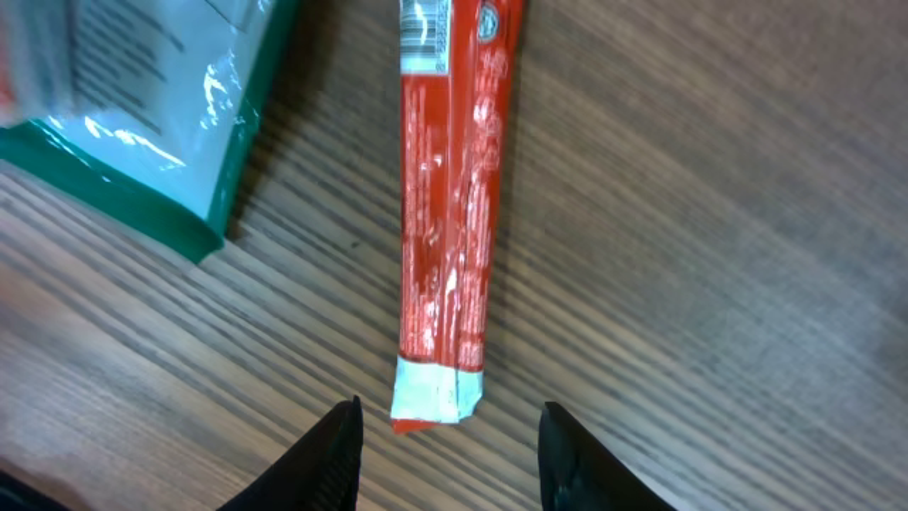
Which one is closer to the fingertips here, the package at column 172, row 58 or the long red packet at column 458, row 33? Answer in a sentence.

Considering the package at column 172, row 58 and the long red packet at column 458, row 33, the one nearest the gripper tips turns out to be the long red packet.

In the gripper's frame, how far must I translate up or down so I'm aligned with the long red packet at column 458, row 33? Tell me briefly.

It's 2.9 inches up.

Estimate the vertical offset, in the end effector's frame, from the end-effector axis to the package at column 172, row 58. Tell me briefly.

Move the gripper 2.7 inches up.

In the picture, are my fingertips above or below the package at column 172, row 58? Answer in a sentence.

In the picture, the fingertips are below the package at column 172, row 58.

